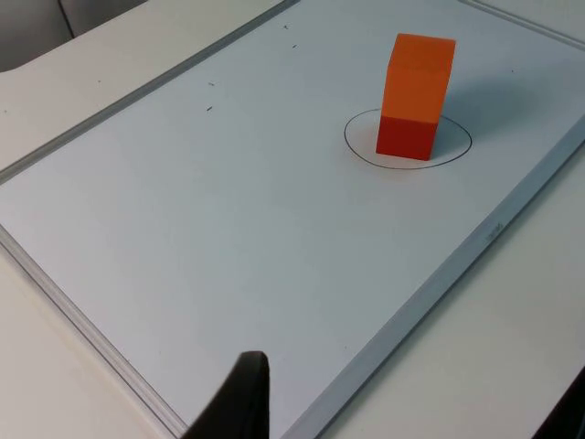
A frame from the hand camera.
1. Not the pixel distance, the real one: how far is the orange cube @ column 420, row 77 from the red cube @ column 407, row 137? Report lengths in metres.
Roughly 0.067 metres
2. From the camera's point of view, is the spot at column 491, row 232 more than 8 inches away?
Yes
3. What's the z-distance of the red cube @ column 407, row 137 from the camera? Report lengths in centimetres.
Roughly 50.7 centimetres
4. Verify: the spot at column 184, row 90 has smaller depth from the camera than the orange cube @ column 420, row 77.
No
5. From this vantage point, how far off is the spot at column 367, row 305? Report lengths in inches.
Roughly 17.2 inches
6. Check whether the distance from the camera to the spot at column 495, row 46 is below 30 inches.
Yes
